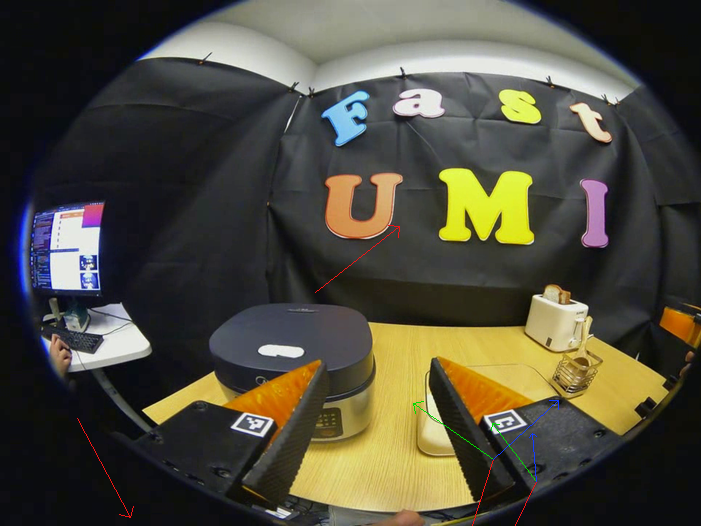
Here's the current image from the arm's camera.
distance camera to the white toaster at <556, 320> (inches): 15.9
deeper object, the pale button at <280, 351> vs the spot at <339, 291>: spot at <339, 291>
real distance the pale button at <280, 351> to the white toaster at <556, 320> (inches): 24.8
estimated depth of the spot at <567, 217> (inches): 19.2
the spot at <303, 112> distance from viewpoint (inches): 37.0
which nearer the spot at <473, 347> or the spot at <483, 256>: spot at <473, 347>
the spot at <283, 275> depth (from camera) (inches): 38.4
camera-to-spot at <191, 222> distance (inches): 29.5
